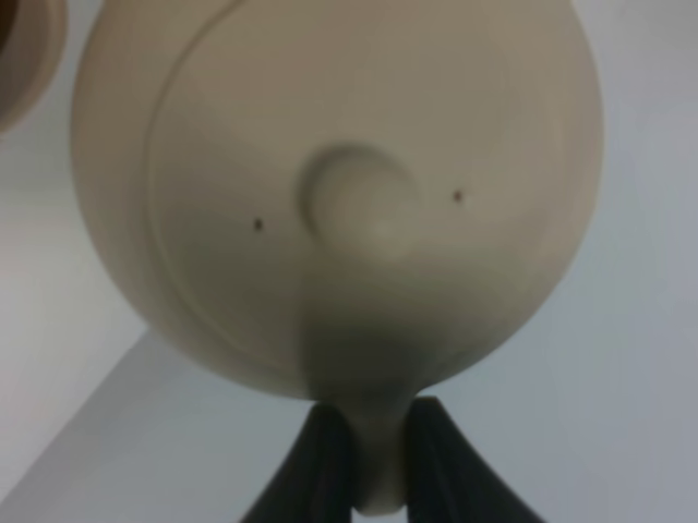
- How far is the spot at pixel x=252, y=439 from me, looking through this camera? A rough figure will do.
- Around 38 centimetres.
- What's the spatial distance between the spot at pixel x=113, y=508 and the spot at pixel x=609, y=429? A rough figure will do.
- Around 31 centimetres.
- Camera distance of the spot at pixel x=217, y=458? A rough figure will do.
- Around 38 centimetres.
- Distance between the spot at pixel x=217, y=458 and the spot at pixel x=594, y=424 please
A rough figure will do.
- Around 23 centimetres.
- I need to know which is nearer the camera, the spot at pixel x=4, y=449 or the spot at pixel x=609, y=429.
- The spot at pixel x=4, y=449.
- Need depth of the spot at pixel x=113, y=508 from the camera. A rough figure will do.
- Around 41 centimetres.
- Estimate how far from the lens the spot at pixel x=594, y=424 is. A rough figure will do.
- Around 41 centimetres.
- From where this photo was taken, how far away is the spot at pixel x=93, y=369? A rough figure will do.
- Around 36 centimetres.
